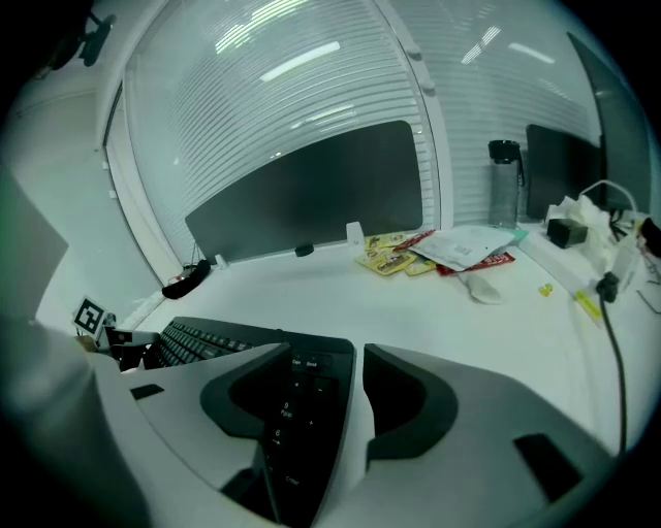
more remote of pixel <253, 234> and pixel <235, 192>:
Pixel <253, 234>
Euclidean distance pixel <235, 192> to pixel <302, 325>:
16.1in
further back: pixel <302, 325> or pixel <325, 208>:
Pixel <325, 208>
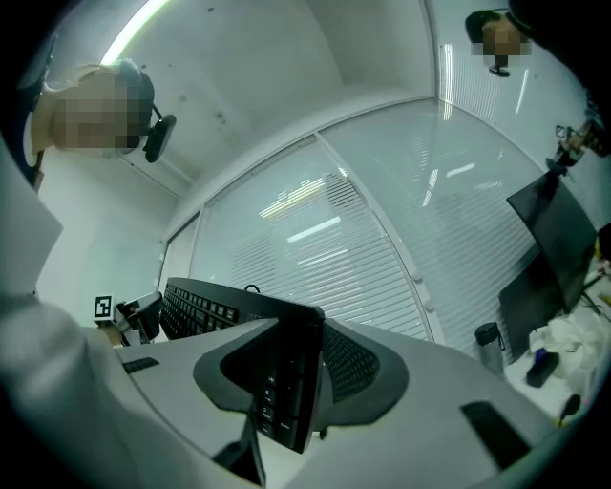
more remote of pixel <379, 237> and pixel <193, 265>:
Pixel <193, 265>
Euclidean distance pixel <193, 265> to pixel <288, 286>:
34.0in
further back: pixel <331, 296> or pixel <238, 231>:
Pixel <238, 231>
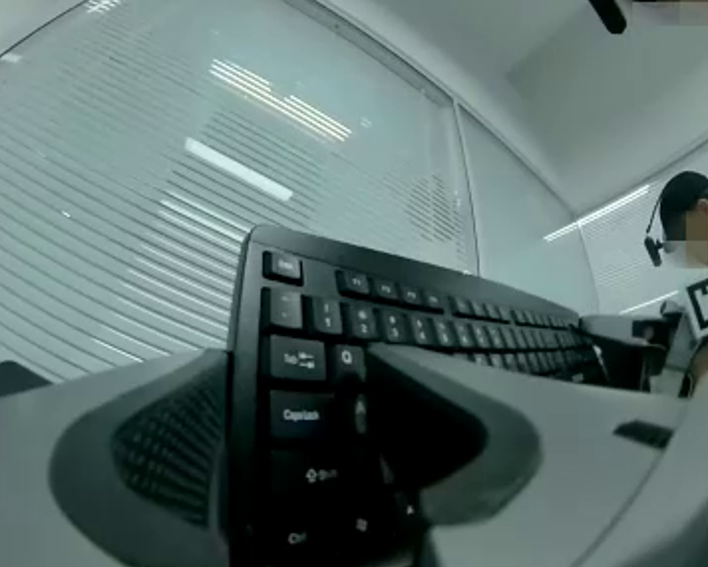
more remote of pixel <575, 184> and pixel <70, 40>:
Pixel <575, 184>
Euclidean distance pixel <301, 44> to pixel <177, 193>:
27.2in
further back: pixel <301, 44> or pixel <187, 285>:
Pixel <301, 44>
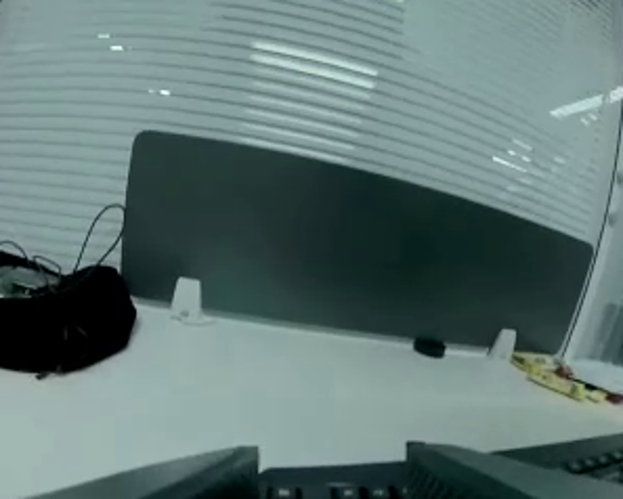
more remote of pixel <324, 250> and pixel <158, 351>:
Pixel <324, 250>
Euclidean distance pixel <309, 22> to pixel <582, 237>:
24.9in
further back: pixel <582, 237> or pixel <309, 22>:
Pixel <582, 237>
